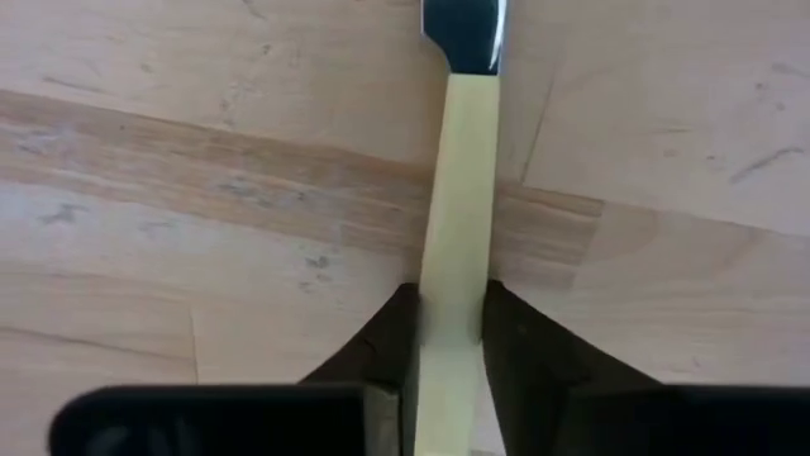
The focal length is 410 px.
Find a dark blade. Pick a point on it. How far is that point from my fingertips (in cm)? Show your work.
Where the fingertips would meet: at (447, 299), depth: about 10.9 cm
Dark blade: at (462, 23), depth: about 7.6 cm
Ahead = object depth - fingertip depth = 7.6 - 10.9 = -3.3 cm
Right of the fingertips: about 0.0 cm
Down from the fingertips: about -5.7 cm
Total distance = sqrt(ahead^2 + right^2 + down^2) = sqrt((-3.3)^2 + 0.0^2 + (-5.7)^2) = 6.6 cm
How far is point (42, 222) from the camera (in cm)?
10.4
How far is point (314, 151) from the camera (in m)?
0.09
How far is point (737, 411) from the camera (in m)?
0.03
